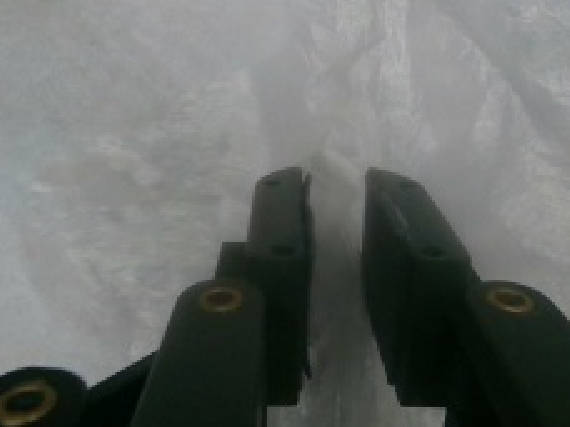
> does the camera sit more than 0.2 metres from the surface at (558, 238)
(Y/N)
N.
